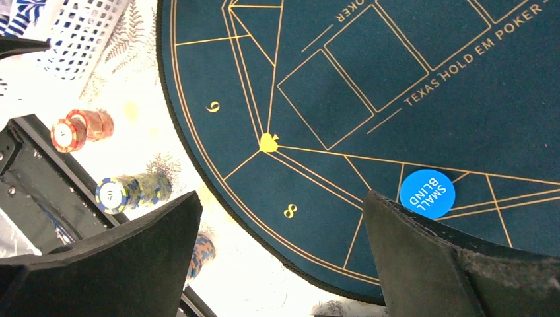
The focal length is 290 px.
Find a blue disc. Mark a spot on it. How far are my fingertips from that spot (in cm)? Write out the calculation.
Where the fingertips would meet: at (281, 197), depth ≈ 14.9 cm
Blue disc: at (426, 195), depth ≈ 28.0 cm
Forward = object depth − fingertip depth = 28.0 − 14.9 = 13.1 cm
Right of the fingertips ≈ 14.3 cm
Down from the fingertips ≈ 1.5 cm
Total distance = √(forward² + right² + down²) = √(13.1² + 14.3² + 1.5²) = 19.5 cm
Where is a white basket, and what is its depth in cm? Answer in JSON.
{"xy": [45, 76], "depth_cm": 36.8}
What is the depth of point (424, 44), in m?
0.27
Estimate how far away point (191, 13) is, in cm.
32.6
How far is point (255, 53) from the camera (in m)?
0.31
